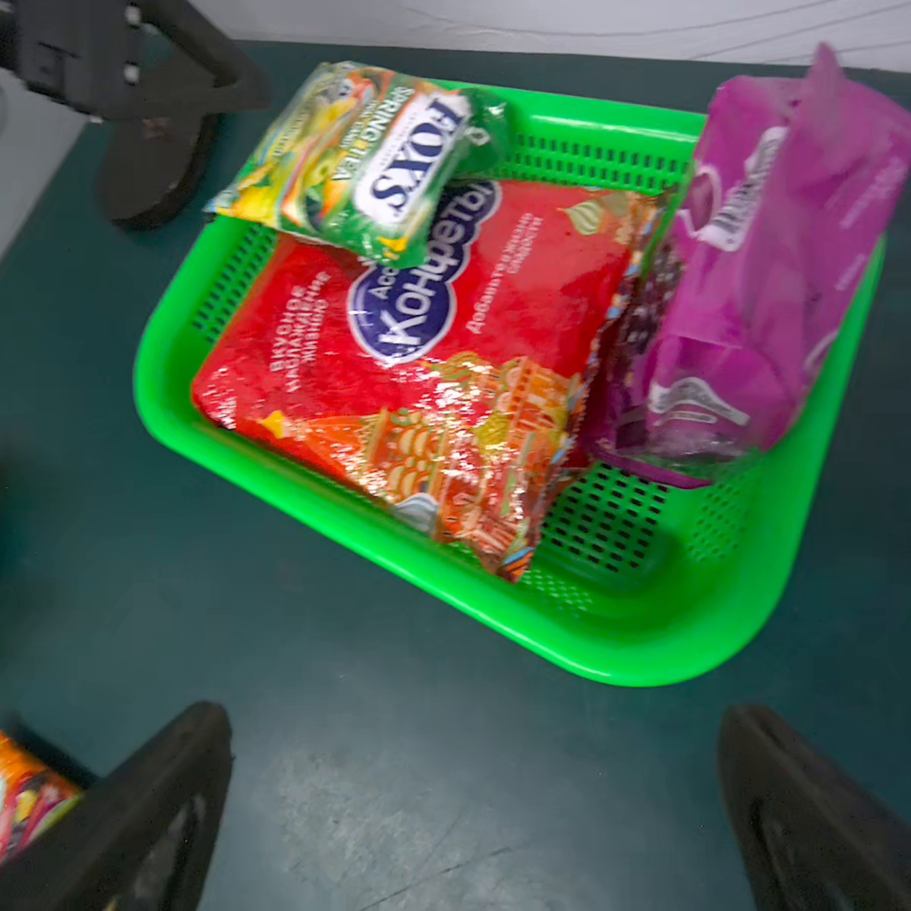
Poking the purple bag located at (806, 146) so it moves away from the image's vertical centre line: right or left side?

left

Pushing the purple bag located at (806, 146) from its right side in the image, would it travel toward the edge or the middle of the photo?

the middle

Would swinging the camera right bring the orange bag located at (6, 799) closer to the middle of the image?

no

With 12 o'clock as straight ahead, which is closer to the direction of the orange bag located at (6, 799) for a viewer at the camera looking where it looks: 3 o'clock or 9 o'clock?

9 o'clock

